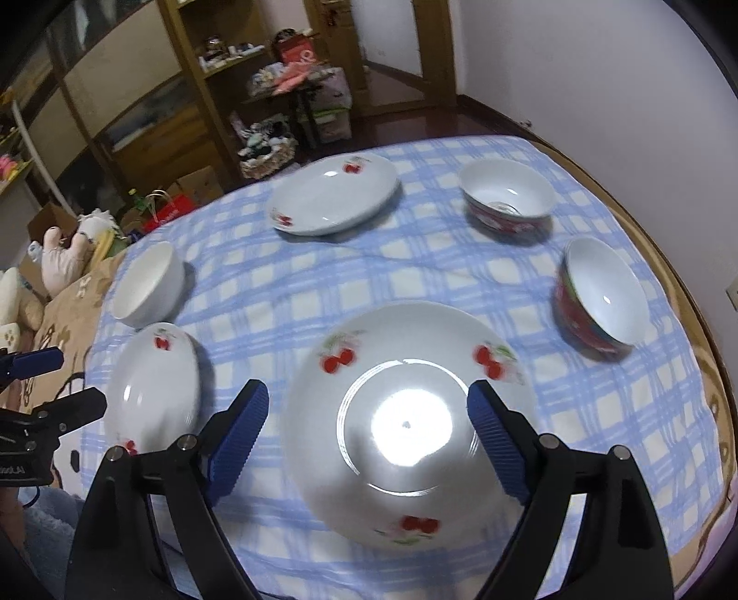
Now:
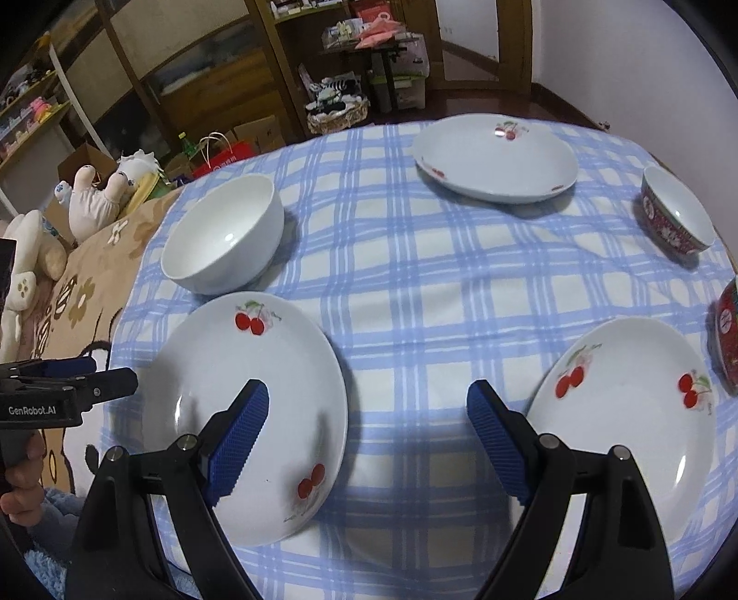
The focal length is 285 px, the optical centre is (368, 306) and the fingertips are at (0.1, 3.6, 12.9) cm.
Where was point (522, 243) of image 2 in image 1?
[321, 263]
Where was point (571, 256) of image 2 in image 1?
[358, 266]
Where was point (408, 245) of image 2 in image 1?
[247, 280]
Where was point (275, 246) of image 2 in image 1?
[179, 290]
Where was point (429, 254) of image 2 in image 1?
[259, 284]
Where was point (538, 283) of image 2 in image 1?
[328, 291]
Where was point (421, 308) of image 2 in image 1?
[246, 321]
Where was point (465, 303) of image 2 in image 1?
[274, 313]
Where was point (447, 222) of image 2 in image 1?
[277, 258]
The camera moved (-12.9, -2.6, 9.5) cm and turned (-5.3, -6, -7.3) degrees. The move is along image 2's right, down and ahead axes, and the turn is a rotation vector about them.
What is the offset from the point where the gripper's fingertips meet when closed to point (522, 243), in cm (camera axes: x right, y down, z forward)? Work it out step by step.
Match in image 1: (321, 263)
Lens distortion: too large to triangulate
Depth by eye ≈ 19.1 cm
Right of the camera ≈ 11.8 cm
Down from the camera ≈ -4.8 cm
From the fingertips = (right, down, depth) - fingertips = (11.8, -4.8, 19.1) - (0.1, 3.6, 12.9) = (11.7, -8.4, 6.2) cm
Between the fingers? no
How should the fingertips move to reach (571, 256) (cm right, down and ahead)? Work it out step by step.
Match in image 1: (358, 266)
Lens distortion: too large to triangulate
Depth by eye ≈ 17.5 cm
Right of the camera ≈ 15.5 cm
Down from the camera ≈ -3.8 cm
From the fingertips = (right, down, depth) - fingertips = (15.5, -3.8, 17.5) - (0.1, 3.6, 12.9) = (15.4, -7.4, 4.6) cm
Between the fingers? no
